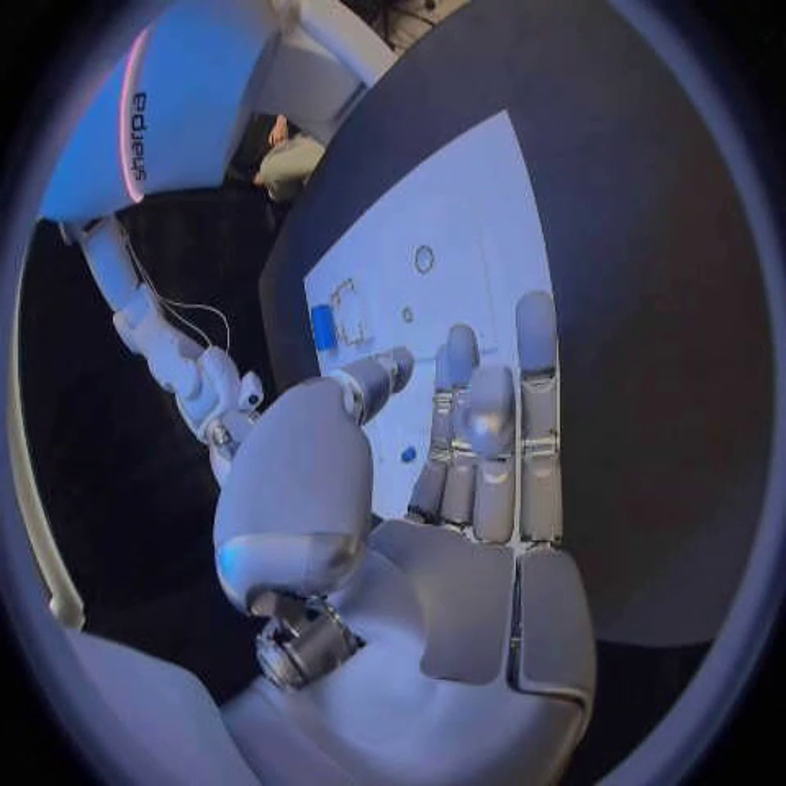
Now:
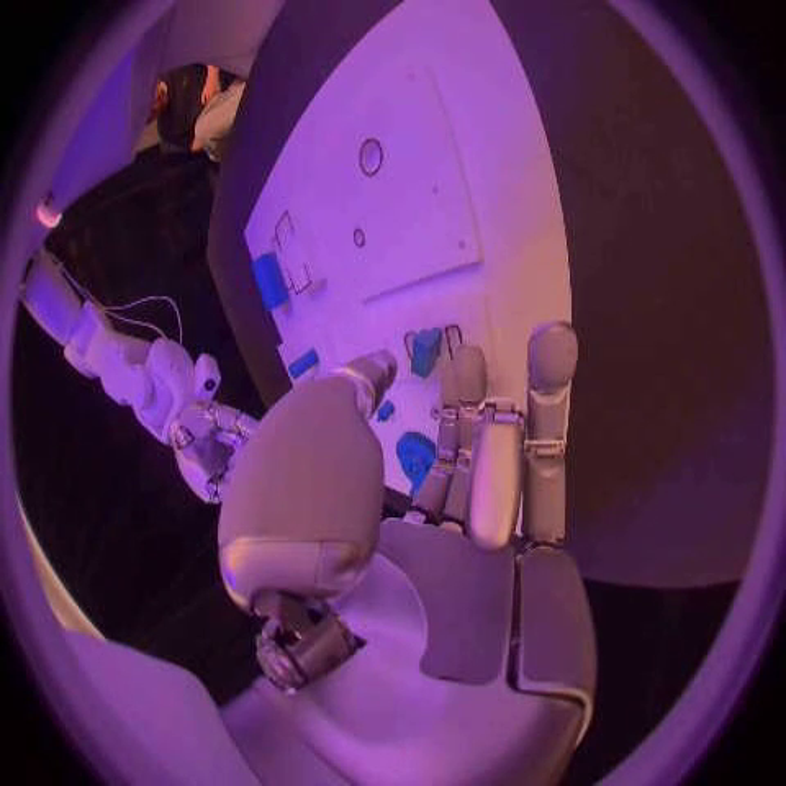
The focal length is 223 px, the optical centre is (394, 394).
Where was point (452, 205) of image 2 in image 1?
[477, 306]
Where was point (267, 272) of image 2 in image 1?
[322, 321]
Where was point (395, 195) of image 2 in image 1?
[438, 291]
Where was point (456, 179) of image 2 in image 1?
[481, 288]
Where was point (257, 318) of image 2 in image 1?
[301, 356]
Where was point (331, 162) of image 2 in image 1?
[392, 252]
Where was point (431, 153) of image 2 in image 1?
[466, 266]
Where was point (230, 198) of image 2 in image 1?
[294, 246]
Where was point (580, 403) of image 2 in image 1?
[564, 461]
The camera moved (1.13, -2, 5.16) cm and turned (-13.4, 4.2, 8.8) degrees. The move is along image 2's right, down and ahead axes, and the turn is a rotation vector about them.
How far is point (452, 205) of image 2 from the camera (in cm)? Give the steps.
Match in image 1: (477, 306)
Lens distortion: too large to triangulate
Depth by eye ~ 11.3 cm
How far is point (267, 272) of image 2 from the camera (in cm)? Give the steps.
Match in image 1: (322, 321)
Lens distortion: too large to triangulate
Depth by eye ~ 23.9 cm
